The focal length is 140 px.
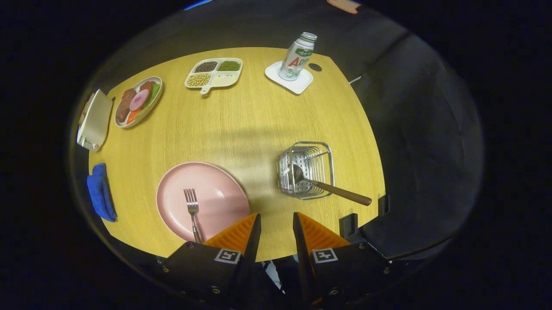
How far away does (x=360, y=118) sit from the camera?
0.416 m

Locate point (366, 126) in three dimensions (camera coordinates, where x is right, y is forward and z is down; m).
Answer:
(0.307, 0.415, -0.137)

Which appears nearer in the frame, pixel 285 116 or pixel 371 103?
pixel 285 116

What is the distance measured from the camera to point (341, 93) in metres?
0.420

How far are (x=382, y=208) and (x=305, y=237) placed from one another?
0.426 metres

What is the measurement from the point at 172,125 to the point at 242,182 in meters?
0.234

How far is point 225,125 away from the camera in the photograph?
297 mm

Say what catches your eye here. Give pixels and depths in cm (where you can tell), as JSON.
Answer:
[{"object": "white coaster", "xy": [302, 83], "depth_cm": 37.8}, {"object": "white box", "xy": [94, 120]}, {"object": "blue cloth", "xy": [100, 191]}, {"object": "bottle", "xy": [297, 56], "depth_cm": 26.0}, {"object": "spoon", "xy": [332, 189], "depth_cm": 20.4}, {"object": "wire cutlery holder", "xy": [307, 170]}]

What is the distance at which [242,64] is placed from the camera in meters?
0.327

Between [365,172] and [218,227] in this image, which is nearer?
[218,227]

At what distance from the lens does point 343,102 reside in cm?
40.8

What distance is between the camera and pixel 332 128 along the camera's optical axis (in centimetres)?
36.8

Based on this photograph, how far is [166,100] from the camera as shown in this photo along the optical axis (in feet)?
0.860

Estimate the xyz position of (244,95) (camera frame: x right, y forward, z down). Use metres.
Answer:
(-0.090, 0.326, -0.197)

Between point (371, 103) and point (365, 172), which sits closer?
point (365, 172)

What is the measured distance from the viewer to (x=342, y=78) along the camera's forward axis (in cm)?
45.5

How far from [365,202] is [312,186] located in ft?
0.485

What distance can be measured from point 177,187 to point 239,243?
23.2 centimetres
